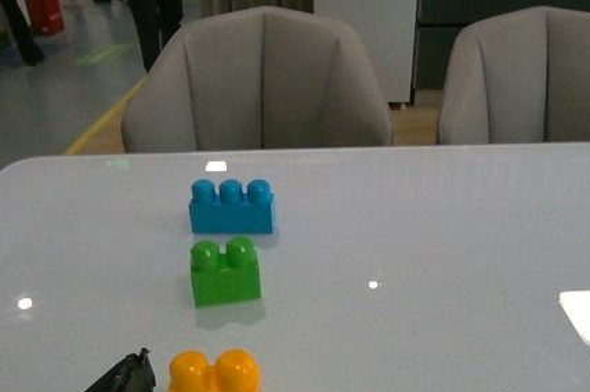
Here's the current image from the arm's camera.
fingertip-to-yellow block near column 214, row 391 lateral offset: 0.074 meters to the left
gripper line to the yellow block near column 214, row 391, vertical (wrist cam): 0.217 meters down
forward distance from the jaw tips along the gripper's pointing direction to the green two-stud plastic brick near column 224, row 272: 0.345 meters
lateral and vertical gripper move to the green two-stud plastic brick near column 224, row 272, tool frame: 0.087 meters to the left and 0.221 meters down
